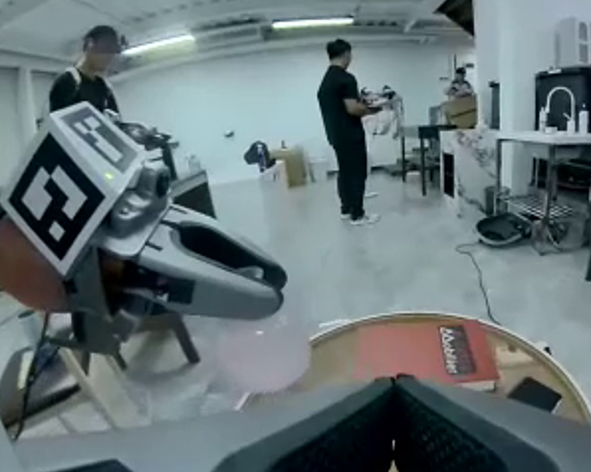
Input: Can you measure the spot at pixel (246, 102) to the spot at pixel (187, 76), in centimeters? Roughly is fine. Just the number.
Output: 122
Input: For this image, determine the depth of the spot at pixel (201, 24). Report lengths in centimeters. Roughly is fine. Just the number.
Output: 421
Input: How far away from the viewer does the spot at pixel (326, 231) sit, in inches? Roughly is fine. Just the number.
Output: 109
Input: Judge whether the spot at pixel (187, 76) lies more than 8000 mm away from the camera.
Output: no
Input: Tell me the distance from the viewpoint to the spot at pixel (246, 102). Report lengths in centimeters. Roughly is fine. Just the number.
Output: 522
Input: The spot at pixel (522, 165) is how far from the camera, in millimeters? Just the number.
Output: 2023
